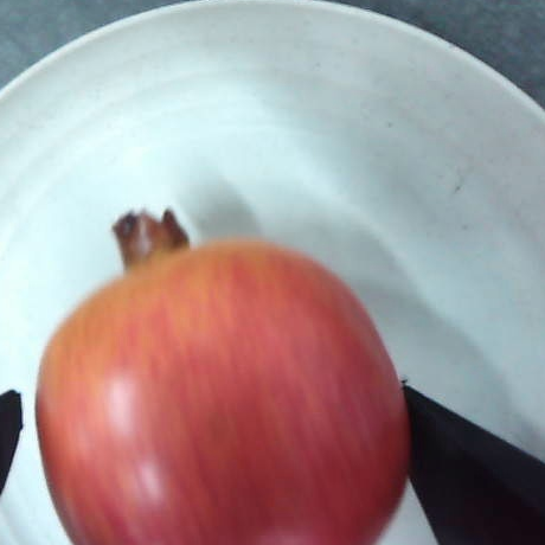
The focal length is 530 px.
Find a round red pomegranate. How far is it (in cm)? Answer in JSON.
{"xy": [220, 415], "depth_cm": 8.4}
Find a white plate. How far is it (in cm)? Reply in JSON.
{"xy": [329, 130], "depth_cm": 15.4}
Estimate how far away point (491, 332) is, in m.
0.147
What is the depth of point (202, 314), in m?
0.091
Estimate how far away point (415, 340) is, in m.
0.149
